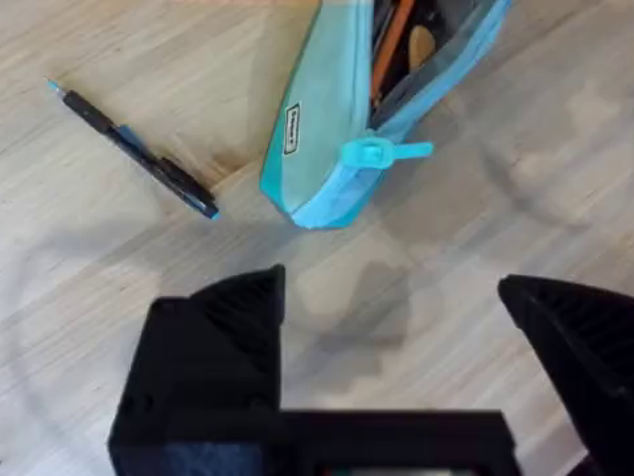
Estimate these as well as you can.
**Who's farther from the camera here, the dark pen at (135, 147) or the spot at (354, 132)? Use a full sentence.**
Comparing the dark pen at (135, 147) with the spot at (354, 132), the object at greater depth is the dark pen at (135, 147).

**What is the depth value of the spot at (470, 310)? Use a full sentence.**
The camera sees the spot at (470, 310) at a depth of 15.7 inches.

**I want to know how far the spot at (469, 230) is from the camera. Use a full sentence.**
The distance from the camera to the spot at (469, 230) is 15.9 inches.

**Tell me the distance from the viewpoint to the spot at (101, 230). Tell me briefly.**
The spot at (101, 230) is at a depth of 12.8 inches.

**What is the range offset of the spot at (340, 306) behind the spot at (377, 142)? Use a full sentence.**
From the viewpoint, the spot at (340, 306) is farther than the spot at (377, 142) by approximately 3.7 inches.

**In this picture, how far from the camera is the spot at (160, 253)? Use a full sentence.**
The spot at (160, 253) appears at a camera distance of 13.2 inches.

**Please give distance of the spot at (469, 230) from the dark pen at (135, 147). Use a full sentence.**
The Euclidean distance from the spot at (469, 230) to the dark pen at (135, 147) measures 10.6 inches.

